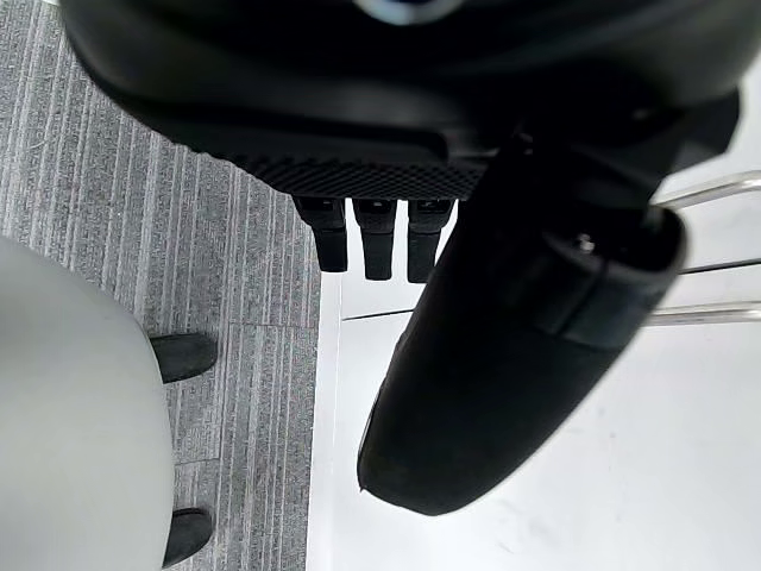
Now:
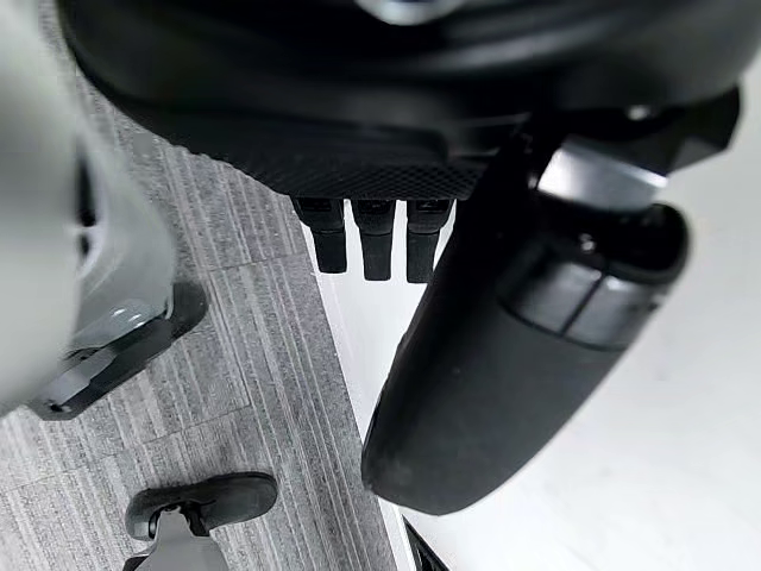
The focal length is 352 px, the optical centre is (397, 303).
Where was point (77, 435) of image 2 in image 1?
hidden
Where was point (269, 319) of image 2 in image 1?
[265, 379]
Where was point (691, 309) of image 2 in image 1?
[634, 482]
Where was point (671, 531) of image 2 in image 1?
out of view
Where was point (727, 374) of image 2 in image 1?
[648, 522]
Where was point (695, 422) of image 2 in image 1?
[628, 548]
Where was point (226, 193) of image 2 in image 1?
[269, 262]
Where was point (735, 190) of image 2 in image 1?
[662, 429]
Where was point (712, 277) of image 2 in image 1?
[647, 468]
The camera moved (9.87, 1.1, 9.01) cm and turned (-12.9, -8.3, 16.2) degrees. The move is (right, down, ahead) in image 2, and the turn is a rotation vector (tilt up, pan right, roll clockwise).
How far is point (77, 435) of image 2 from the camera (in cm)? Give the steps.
Match in image 1: hidden, so can't triangulate
Depth by eye ≈ 50.0 cm
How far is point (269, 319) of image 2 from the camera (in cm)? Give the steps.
Match in image 1: (265, 379)
Lens distortion: small
With the camera's turn undone = (265, 379) rotated by (12.9, 8.3, -16.2) degrees = (337, 323)
Disparity in x = 337 - 269 = 68 px
Pixels from centre = 337 - 397 = -60 px
Depth = (focal length * move right - pixels from centre * move ahead) / disparity = (352 * 9.87 - (-60) * 9.01) / 68 = (3474.24 - (-540.6)) / 68 = 4014.84 / 68 = 59.0 cm
